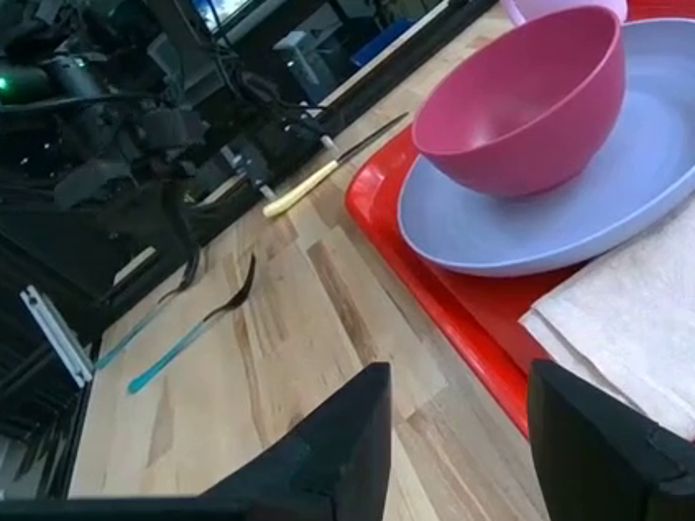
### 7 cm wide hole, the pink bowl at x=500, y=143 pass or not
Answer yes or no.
No.

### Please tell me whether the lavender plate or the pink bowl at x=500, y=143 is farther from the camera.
The lavender plate.

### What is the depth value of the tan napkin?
26.0 cm.

